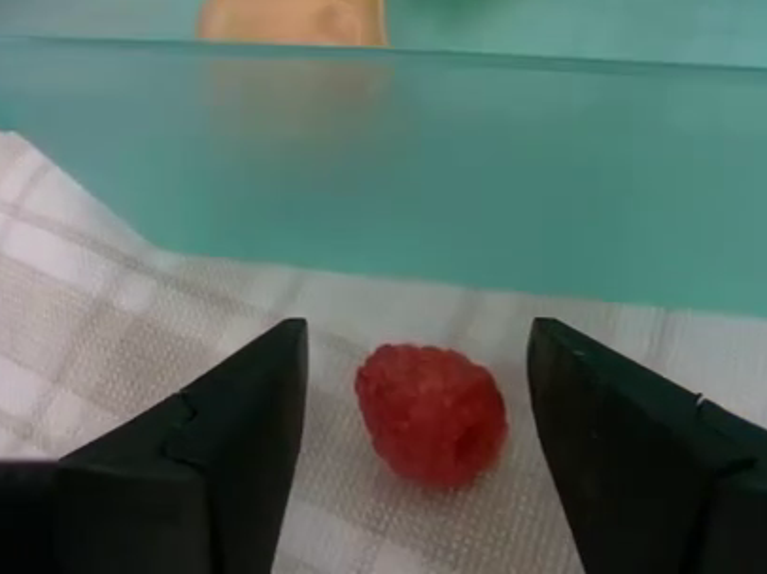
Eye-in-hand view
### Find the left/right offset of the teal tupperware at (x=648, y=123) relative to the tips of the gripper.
I'd say 24 millimetres to the right.

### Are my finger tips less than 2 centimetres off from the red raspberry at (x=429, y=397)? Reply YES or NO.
YES

